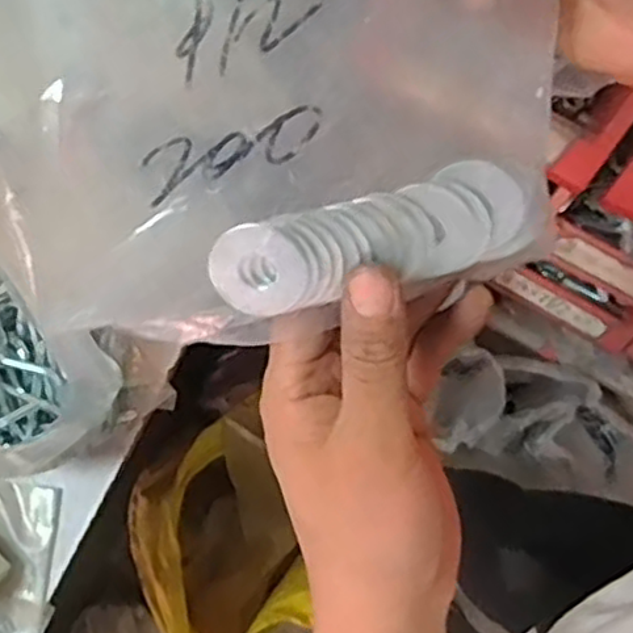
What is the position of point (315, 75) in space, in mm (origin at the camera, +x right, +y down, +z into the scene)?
(-1, -77, 253)

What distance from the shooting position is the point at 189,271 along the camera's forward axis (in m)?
0.282

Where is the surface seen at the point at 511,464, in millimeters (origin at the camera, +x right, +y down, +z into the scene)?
(339, 256, 1476)

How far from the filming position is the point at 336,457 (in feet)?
0.942

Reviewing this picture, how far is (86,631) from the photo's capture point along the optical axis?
1227 millimetres

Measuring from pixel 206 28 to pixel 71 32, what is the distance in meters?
0.041

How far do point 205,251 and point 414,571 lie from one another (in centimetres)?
13.1

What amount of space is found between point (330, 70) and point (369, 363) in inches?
3.86

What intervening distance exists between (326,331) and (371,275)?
0.034 m

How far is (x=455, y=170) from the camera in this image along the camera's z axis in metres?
0.275

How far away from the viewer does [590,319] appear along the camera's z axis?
1.039 metres

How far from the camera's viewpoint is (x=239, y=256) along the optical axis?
28.1cm

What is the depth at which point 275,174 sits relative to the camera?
0.866 ft

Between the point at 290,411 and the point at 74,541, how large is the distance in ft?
1.315

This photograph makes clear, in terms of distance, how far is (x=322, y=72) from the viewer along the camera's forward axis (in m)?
0.253

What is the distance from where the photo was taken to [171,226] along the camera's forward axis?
0.892 ft

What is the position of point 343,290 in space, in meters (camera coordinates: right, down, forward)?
(0.008, -0.010, 0.284)
